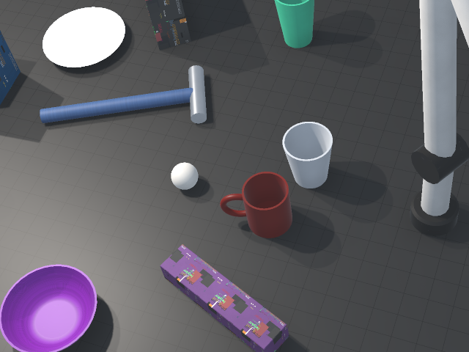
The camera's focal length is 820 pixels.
1. distance from camera to the point at (241, 319) (feet)?
3.7 feet
2. What's the camera depth reading for the bowl near (47, 309) (feet)?
4.0 feet
3. Please tell me the depth of the ball near (184, 176) as seen from the camera. Measure in feet.
4.2 feet
4. Distance from the point at (464, 188) to the ball near (184, 176) (feet)?
1.4 feet
5. Say the depth of the mug near (263, 196). Measure in feet.
4.1 feet
6. What depth does the camera see the point at (212, 277) at (feet)?
3.8 feet
7. Which would the camera see as farther away: the box near (224, 301) or the point at (166, 48)?
the point at (166, 48)
